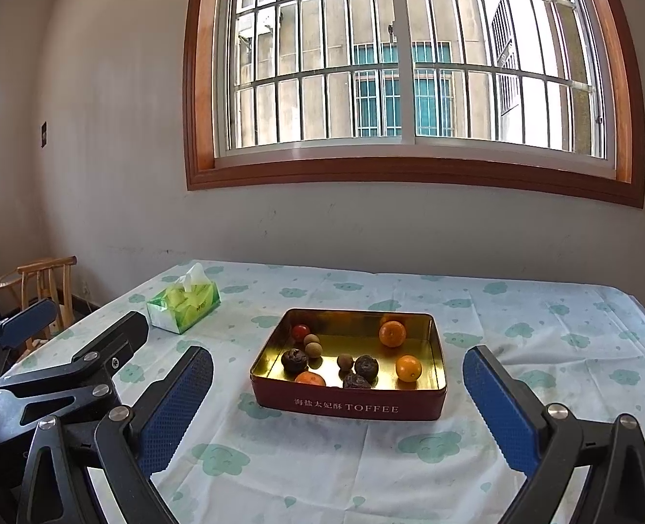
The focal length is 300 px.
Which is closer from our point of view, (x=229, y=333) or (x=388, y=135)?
(x=229, y=333)

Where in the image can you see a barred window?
(403,58)

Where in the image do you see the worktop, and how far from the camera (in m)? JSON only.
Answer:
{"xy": [559, 369], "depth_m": 0.328}

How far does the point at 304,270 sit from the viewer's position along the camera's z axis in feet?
2.573

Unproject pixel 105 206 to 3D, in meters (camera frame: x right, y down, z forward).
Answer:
(-1.165, -0.295, 1.275)

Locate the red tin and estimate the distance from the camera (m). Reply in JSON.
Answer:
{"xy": [350, 406], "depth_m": 0.315}

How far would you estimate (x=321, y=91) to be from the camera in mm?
962

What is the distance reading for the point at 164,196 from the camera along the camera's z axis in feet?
3.547

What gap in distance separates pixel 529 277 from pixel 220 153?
1.150 m

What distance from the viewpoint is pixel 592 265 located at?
0.611 metres

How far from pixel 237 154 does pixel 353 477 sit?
1055 mm

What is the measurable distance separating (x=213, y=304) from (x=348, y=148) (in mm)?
590

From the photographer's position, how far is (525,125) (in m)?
0.752

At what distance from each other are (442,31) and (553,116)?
0.483 meters

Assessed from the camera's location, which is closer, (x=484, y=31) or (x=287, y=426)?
(x=287, y=426)

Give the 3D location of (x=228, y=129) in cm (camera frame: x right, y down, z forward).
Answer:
(-37.5, -51.7, 105.3)

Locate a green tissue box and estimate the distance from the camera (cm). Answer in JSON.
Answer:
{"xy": [184, 304], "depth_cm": 52.6}

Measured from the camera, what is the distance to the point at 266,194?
916 mm

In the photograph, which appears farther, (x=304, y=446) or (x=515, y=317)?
(x=515, y=317)

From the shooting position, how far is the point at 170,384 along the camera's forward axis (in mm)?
83

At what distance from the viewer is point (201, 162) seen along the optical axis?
0.986 meters
